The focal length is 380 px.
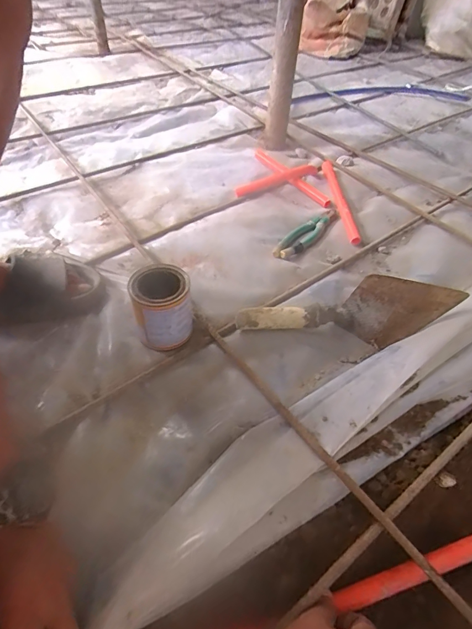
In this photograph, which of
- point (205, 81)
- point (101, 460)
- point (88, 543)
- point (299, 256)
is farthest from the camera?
point (205, 81)

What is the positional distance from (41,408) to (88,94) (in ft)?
4.273

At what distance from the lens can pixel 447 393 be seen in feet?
1.682

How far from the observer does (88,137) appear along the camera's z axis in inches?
43.40

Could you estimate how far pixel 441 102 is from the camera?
1562 mm

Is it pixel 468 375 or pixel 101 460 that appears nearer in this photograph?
pixel 101 460

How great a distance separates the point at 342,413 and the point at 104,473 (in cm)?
29.7

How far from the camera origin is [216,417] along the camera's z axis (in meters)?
0.493

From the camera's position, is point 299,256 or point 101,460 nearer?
point 101,460

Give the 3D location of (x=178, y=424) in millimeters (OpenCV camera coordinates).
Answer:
(-75, 143, 494)

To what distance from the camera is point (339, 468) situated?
435 millimetres

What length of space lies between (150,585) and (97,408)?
0.236 metres

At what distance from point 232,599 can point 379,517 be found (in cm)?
17.2

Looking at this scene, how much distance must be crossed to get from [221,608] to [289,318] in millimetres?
356

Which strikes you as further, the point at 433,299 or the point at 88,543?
the point at 433,299

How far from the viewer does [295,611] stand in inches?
13.68

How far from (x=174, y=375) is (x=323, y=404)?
0.209m

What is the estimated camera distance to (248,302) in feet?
2.063

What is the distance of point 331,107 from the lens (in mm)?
1375

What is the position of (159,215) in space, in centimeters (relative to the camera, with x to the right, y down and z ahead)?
(-17.1, -22.2, 84.9)

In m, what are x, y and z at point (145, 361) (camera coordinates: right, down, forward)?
(-0.135, 0.069, 0.564)

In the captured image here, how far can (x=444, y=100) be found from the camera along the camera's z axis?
155.5 centimetres

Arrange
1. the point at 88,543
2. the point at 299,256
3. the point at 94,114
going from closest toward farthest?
the point at 88,543, the point at 299,256, the point at 94,114
